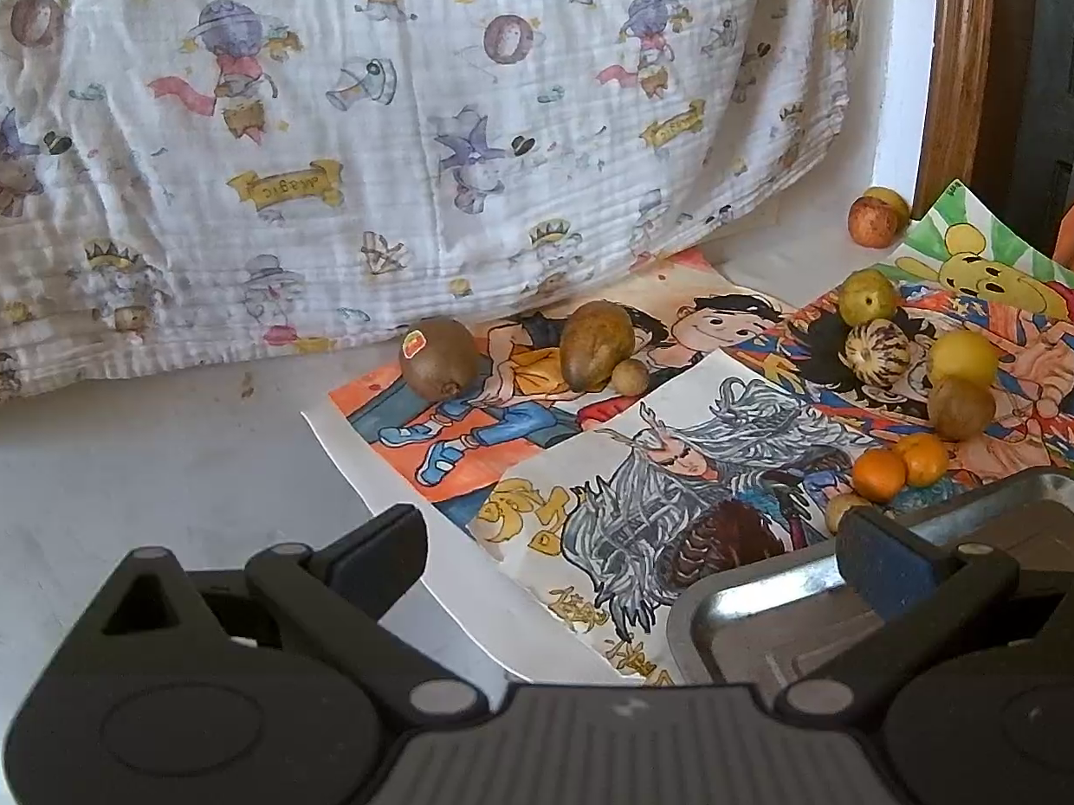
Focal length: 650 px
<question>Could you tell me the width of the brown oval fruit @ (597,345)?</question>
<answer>4.8 cm.</answer>
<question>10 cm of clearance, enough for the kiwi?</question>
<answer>Yes.</answer>
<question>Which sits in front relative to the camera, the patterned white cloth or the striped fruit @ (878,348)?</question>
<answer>The patterned white cloth.</answer>
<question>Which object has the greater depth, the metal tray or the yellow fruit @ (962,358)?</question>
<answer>The yellow fruit.</answer>
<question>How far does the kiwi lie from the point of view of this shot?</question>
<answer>41.6 cm.</answer>
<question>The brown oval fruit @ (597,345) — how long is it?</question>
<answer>6.9 cm.</answer>
